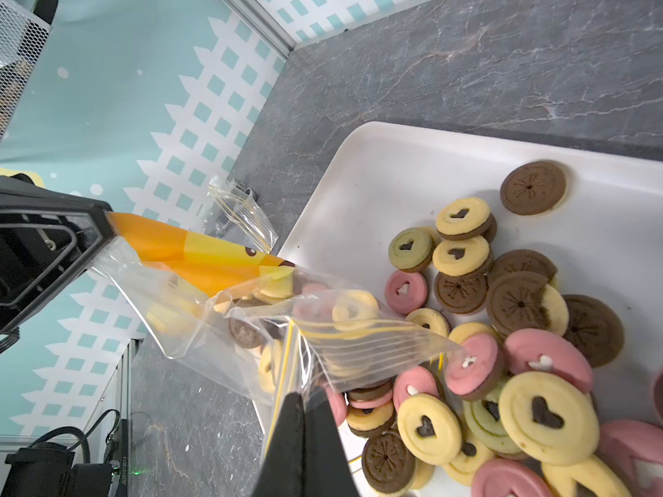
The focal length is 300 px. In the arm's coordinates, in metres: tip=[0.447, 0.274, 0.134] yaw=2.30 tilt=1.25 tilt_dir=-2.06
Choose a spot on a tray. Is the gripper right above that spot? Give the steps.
Tray: at (650, 217)
Where the gripper would land: (437, 441)
Error right in the image ≈ 0.113 m
Error up in the image ≈ 0.076 m
Image right, in the arm's axes = (cos(yaw), sin(yaw)) = (cos(2.30), sin(2.30)) = (-0.666, 0.746)
Image up, in the arm's axes = (-sin(yaw), cos(yaw)) = (-0.746, -0.666)
Move = error right × image right + error up × image up = 0.113 × (-0.666, 0.746) + 0.076 × (-0.746, -0.666) = (-0.132, 0.034) m
New position = tip + move = (0.447, 0.274) + (-0.132, 0.034) = (0.315, 0.308) m
Length of the move = √((-0.132)² + 0.034²) = 0.136 m
Lined up (within 0.02 m)? 0.136 ≥ 0.02, so no
